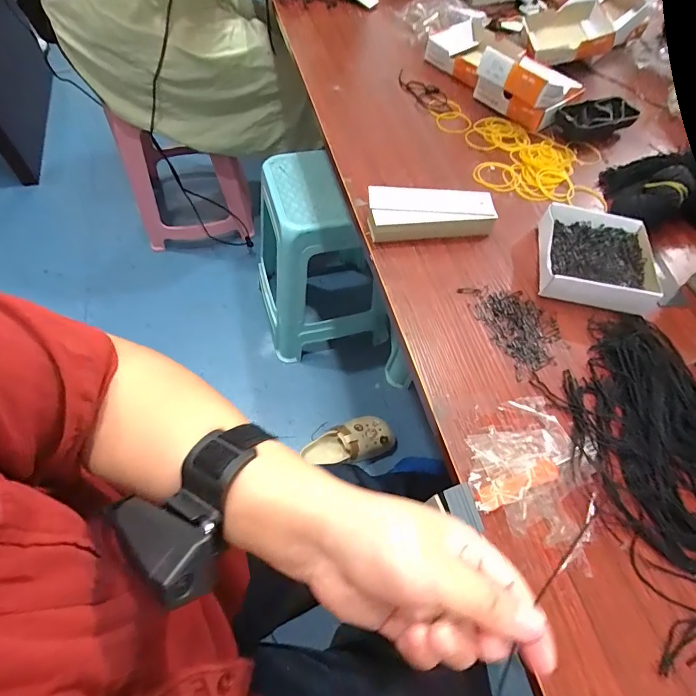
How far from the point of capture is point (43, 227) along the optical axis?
139.5 centimetres

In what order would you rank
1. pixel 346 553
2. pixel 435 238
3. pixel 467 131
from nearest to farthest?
pixel 346 553, pixel 435 238, pixel 467 131

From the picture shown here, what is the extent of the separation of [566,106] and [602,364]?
15.09 inches

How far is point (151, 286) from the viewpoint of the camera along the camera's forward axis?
1407 mm

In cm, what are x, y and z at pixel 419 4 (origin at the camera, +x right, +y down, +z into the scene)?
(11.2, -54.2, 63.3)

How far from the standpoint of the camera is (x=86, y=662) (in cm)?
18.7

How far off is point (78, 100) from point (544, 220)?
4.348ft

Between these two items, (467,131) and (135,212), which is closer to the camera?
(467,131)

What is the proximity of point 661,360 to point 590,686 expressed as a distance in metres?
0.25

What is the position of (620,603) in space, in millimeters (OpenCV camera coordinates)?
(172, 161, 253)

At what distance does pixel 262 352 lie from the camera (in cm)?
124.5

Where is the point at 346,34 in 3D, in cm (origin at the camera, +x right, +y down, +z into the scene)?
(-0.2, -55.1, 70.6)

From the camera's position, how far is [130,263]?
1381 millimetres

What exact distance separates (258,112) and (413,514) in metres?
1.09

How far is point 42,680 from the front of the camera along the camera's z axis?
6.62 inches

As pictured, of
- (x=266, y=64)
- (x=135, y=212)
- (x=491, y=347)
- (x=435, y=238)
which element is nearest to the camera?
(x=491, y=347)

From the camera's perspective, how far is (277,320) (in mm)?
1055

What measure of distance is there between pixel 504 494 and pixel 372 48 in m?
0.77

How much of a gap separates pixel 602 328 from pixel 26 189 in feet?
6.03

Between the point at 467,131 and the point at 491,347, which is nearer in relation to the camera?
the point at 491,347

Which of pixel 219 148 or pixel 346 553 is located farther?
pixel 219 148

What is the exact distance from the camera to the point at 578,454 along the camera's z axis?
0.30 m

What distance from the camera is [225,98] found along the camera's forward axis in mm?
967
